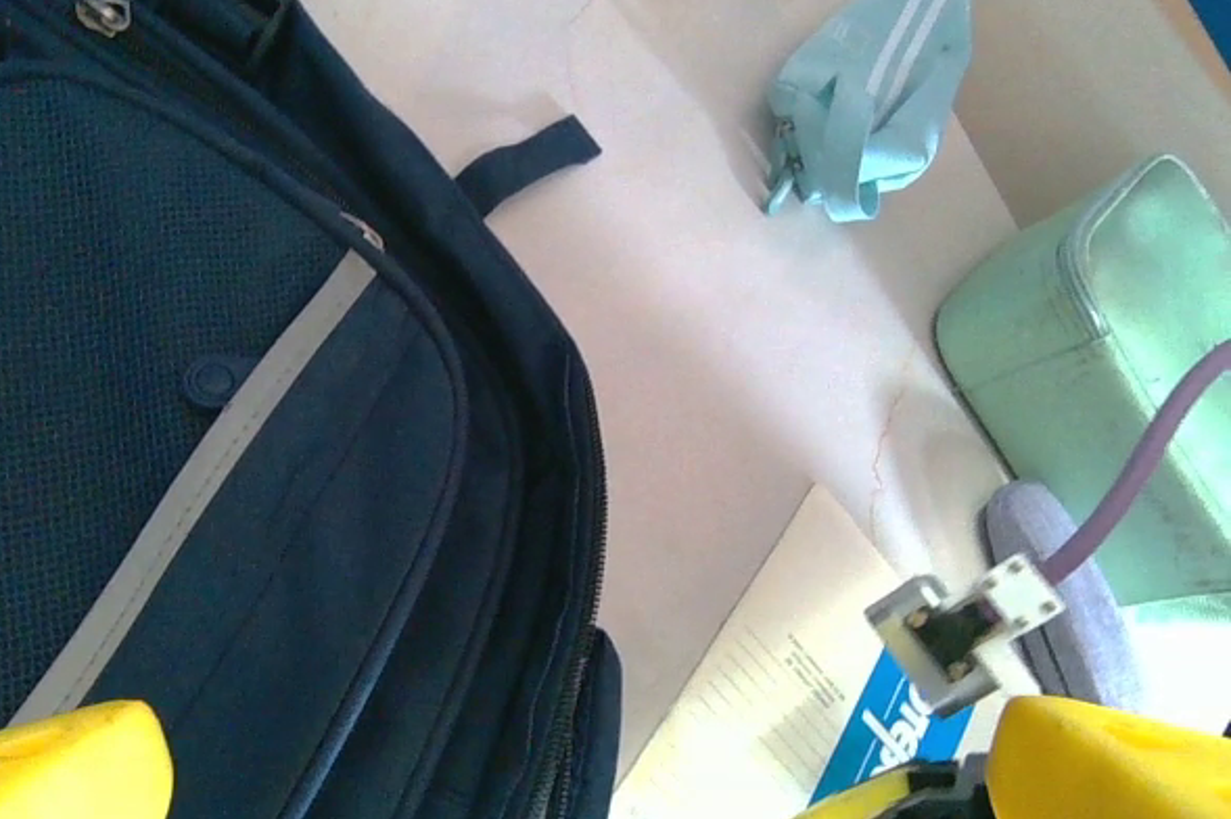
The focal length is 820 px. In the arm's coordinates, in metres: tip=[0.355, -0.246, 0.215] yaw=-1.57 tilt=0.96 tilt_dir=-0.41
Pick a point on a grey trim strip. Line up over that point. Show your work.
Grey trim strip: at (109, 621)
Spot straight below the gripper: (333, 767)
Error right in the picture ≈ -0.050 m
Error up in the picture ≈ 0.029 m
Picture right, in the arm's axes = (cos(yaw), sin(yaw)) = (cos(-1.57), sin(-1.57)) = (0.001, -1.000)
Picture up, in the arm's axes = (-sin(yaw), cos(yaw)) = (1.000, 0.001)
Move = error right × picture right + error up × picture up = -0.050 × (0.001, -1.000) + 0.029 × (1.000, 0.001) = (0.029, 0.050) m
Target = tip + move = (0.355, -0.246) + (0.029, 0.050) = (0.384, -0.196) m
Distance to move = √(0.029² + 0.050²) = 0.058 m
Already lined up (within 0.02 m)? 0.058 ≥ 0.02, so no
